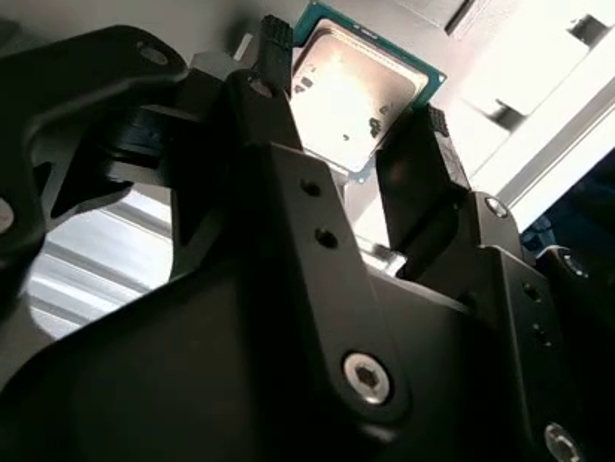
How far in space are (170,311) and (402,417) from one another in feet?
0.097

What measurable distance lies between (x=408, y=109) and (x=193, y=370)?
10.3 centimetres

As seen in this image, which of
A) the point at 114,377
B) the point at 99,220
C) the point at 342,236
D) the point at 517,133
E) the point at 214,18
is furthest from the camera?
the point at 99,220

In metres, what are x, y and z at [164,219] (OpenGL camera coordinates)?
(-0.061, 0.005, -0.256)

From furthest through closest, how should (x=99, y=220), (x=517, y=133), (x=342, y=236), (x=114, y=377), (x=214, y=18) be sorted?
1. (x=99, y=220)
2. (x=517, y=133)
3. (x=214, y=18)
4. (x=342, y=236)
5. (x=114, y=377)

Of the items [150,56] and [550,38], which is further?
[550,38]

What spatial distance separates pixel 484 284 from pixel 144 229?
0.187 metres

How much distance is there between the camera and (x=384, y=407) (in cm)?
6.6

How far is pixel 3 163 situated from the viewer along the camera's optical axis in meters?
0.072

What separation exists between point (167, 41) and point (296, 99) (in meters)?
0.071

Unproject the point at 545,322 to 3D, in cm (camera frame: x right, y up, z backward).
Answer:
(3.8, -1.5, -9.7)

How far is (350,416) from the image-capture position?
0.063 m

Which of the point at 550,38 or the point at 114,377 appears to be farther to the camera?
the point at 550,38

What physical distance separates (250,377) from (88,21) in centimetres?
16.2

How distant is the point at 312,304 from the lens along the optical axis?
0.236 ft

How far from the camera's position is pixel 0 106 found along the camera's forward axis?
7.9 cm

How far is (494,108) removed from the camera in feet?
0.709

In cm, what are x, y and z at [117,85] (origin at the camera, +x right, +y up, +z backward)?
(-3.1, 2.4, -9.5)

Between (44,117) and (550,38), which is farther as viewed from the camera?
(550,38)

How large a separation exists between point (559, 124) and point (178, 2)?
0.144 metres

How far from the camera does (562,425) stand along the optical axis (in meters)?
0.078

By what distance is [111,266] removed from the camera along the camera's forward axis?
27.7 centimetres

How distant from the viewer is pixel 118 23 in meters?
0.190
